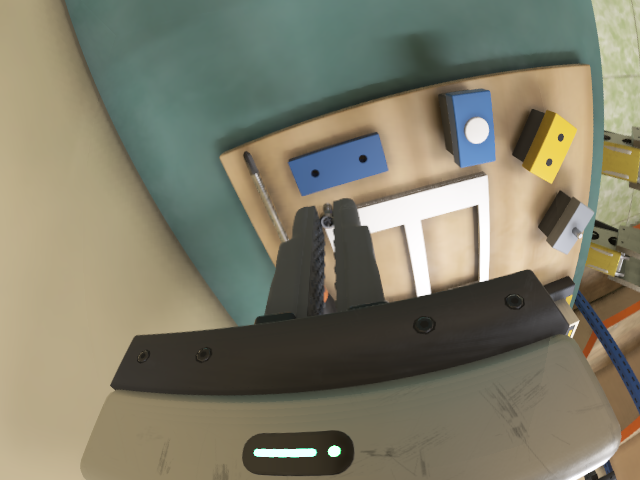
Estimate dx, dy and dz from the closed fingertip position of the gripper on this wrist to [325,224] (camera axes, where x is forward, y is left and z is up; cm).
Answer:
(-0.1, 0.2, -0.2)

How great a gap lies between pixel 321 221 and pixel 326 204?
0.016 m

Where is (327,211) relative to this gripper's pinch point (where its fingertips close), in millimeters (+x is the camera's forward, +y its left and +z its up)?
(-3, 1, 4)

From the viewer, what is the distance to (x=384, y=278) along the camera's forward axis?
24.6 cm

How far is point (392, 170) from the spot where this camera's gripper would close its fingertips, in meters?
0.071

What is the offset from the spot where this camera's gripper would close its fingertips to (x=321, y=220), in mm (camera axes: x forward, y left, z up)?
(-3, 4, -1)

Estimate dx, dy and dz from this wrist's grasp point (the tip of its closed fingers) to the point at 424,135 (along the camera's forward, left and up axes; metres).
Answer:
(0.028, -0.064, 0.058)

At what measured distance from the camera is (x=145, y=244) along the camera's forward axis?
20.9cm

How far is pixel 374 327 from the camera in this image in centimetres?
6.0

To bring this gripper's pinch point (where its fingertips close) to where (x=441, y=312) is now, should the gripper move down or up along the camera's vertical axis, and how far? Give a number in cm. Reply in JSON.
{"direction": "down", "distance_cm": 2.5}

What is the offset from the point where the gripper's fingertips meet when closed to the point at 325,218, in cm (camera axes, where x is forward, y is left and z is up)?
(-0.3, 0.2, 0.0)

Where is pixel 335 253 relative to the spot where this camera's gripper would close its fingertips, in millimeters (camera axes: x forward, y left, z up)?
(-43, -1, -15)

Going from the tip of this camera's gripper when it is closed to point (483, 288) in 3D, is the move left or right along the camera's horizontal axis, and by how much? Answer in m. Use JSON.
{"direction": "right", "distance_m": 0.032}

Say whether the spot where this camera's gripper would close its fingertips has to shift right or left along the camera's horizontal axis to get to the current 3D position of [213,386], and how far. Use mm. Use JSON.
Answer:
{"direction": "left", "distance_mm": 27}

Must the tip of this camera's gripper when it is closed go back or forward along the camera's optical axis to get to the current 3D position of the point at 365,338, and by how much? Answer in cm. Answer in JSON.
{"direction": "back", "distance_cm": 9.4}

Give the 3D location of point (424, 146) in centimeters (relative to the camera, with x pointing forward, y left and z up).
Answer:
(18.5, -6.9, 6.2)

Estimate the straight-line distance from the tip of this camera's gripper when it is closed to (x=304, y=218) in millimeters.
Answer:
19

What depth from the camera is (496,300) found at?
0.184 ft
